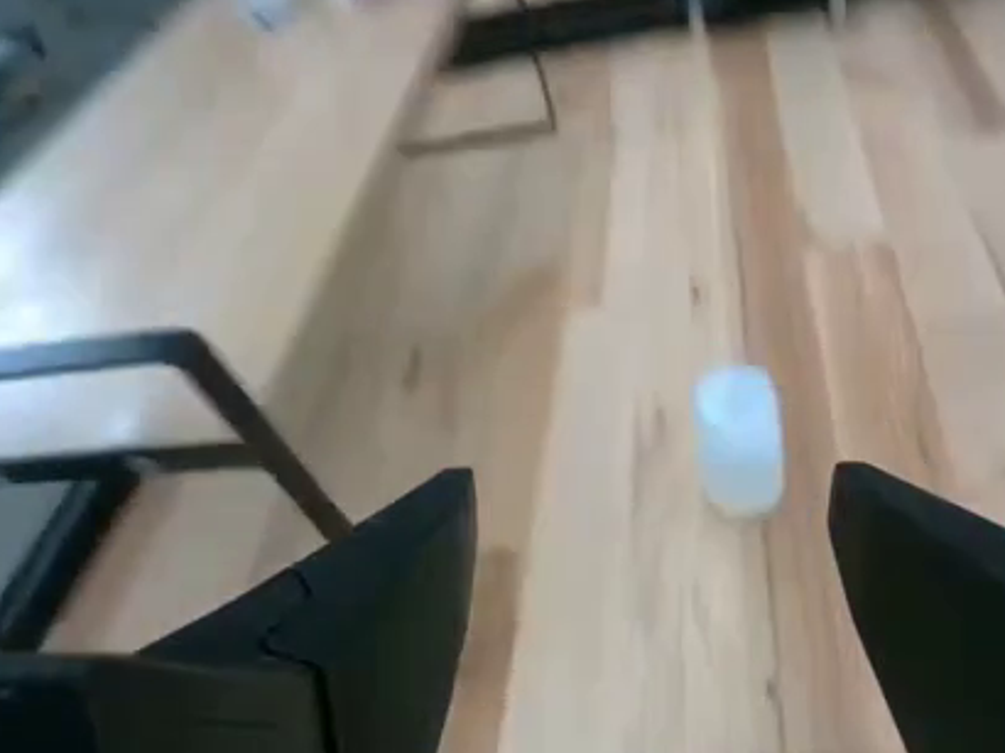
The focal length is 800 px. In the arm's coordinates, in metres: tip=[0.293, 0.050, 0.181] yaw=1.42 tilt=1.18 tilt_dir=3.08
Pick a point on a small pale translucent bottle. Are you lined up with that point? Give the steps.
Small pale translucent bottle: pixel (731, 401)
Where the gripper would land if it went straight down: below the picture
Offset right in the picture ≈ 0.018 m
Offset up in the picture ≈ 0.135 m
Picture right, in the arm's axes = (cos(yaw), sin(yaw)) = (cos(1.42), sin(1.42)) = (0.150, 0.989)
Picture up, in the arm's axes = (-sin(yaw), cos(yaw)) = (-0.989, 0.150)
Move = offset right × picture right + offset up × picture up = 0.018 × (0.150, 0.989) + 0.135 × (-0.989, 0.150) = (-0.131, 0.038) m
New position = tip + move = (0.293, 0.050) + (-0.131, 0.038) = (0.162, 0.088) m
Length of the move = √((-0.131)² + 0.038²) = 0.136 m
Lined up (within 0.02 m)? 0.136 ≥ 0.02, so no
